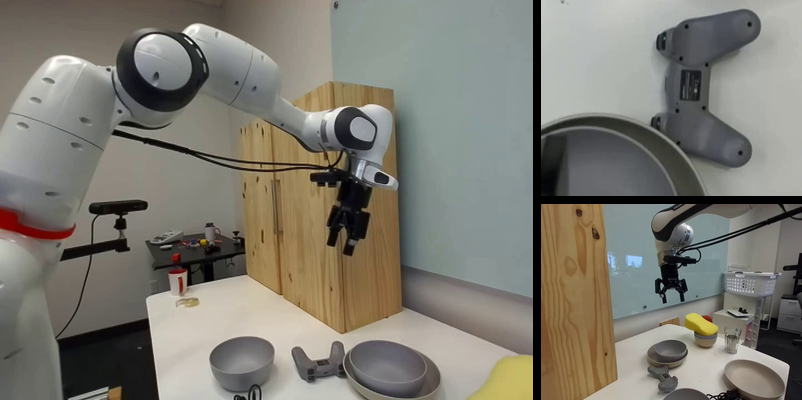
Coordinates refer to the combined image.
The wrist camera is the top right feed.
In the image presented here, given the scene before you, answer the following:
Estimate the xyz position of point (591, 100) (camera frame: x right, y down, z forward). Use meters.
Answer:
(-0.081, 0.002, 0.488)

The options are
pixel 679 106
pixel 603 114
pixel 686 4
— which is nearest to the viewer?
pixel 603 114

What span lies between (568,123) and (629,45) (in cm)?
10.5

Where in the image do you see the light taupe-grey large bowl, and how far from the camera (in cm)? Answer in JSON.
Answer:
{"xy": [694, 192], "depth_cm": 47.2}

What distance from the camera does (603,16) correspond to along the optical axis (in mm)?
490

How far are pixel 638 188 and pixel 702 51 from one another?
14.8cm

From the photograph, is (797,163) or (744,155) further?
(797,163)

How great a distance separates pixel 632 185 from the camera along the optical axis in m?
0.482

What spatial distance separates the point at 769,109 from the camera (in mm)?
518

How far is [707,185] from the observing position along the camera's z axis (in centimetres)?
50.9

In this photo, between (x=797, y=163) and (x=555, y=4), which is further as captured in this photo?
(x=797, y=163)

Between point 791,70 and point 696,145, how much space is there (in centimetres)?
13.4

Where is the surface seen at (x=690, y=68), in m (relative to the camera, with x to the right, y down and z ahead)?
(0.017, -0.029, 0.474)

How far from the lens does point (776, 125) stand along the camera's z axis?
52.0cm

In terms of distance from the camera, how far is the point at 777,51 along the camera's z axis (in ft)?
1.703

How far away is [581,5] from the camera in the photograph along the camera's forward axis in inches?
19.14

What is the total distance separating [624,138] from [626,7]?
13.3 centimetres

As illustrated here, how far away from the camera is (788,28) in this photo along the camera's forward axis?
0.521 metres
